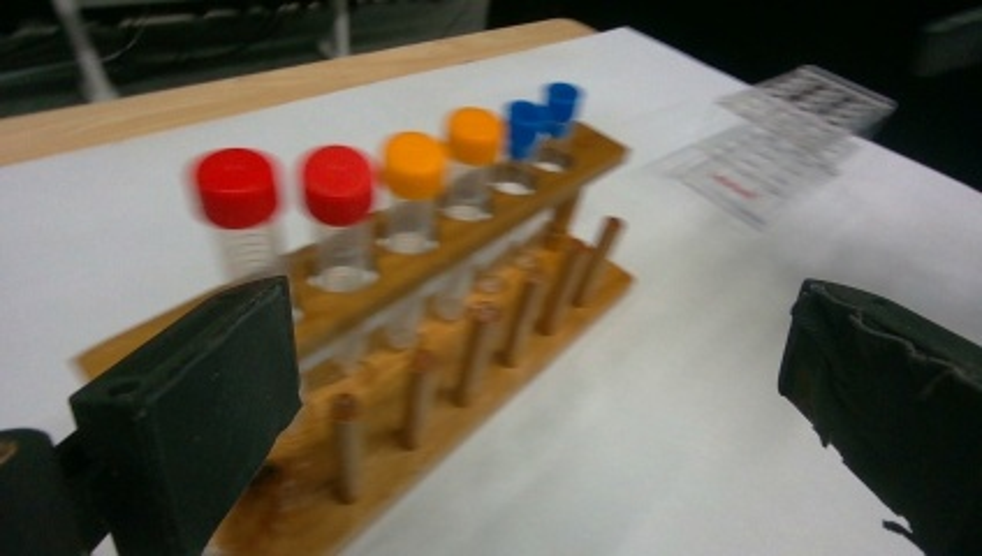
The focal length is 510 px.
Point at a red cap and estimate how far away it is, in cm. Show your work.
Position in the image: (232, 172)
Edge pixels: (229, 148), (243, 228)
Span in pixels = sqrt((243 - 229)^2 + (228 - 148)^2) = 81 px
Actual span: about 1.9 cm
Depth = focal length * actual span / span in pixels = 510 * 1.9 / 81 = 12.0 cm
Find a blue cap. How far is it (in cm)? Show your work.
Position in the image: (526, 114)
Edge pixels: (526, 103), (526, 156)
Span in pixels = 156 - 103 = 53 px
Actual span: about 2.0 cm
Depth = focal length * actual span / span in pixels = 510 * 2.0 / 53 = 19.2 cm
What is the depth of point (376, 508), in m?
0.185
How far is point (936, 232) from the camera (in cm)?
42.0
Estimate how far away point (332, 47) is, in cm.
177.7
